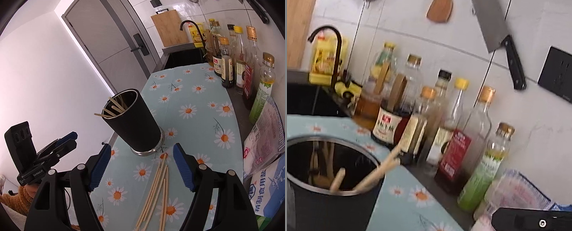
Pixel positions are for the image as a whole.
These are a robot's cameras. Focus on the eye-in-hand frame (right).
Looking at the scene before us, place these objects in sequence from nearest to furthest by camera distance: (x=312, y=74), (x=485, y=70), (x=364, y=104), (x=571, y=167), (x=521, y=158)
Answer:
(x=571, y=167)
(x=521, y=158)
(x=485, y=70)
(x=364, y=104)
(x=312, y=74)

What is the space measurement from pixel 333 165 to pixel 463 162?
1.204 ft

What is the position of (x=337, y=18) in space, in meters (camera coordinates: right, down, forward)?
(-0.399, -0.483, 1.096)

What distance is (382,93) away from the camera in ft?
2.427

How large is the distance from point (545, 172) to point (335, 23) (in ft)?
3.497

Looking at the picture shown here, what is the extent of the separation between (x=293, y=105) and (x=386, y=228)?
2.869ft

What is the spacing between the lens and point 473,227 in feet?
1.485

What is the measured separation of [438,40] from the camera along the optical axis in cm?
73.9

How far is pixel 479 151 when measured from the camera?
55.9cm

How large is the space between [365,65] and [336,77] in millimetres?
137

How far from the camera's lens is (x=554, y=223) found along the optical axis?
0.526ft

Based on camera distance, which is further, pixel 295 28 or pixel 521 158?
pixel 295 28

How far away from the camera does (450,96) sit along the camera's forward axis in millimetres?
618

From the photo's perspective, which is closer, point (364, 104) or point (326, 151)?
point (326, 151)

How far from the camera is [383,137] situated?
2.228 feet

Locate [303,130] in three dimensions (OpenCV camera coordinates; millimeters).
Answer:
(-324, 31, 602)

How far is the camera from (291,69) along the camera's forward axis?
103.4 centimetres
